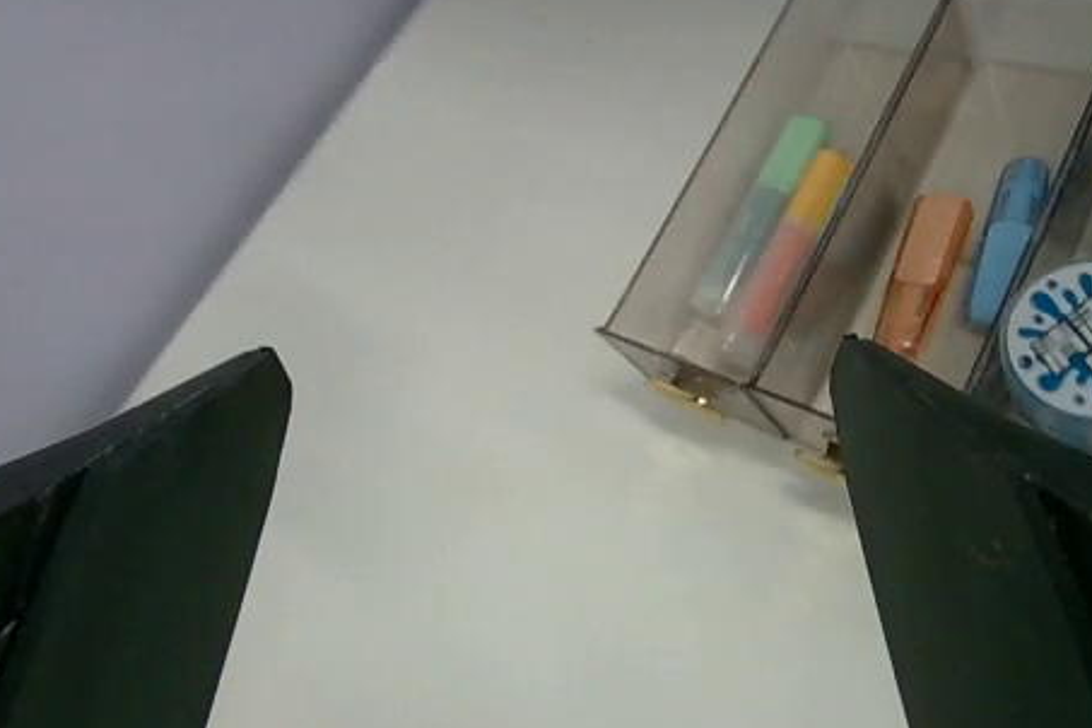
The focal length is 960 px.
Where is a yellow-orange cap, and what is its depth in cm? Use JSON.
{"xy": [823, 182], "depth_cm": 46.6}
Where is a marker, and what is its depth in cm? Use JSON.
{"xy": [1016, 206], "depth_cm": 42.0}
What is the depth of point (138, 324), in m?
0.690
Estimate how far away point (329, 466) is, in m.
0.544
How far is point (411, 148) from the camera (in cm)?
65.8
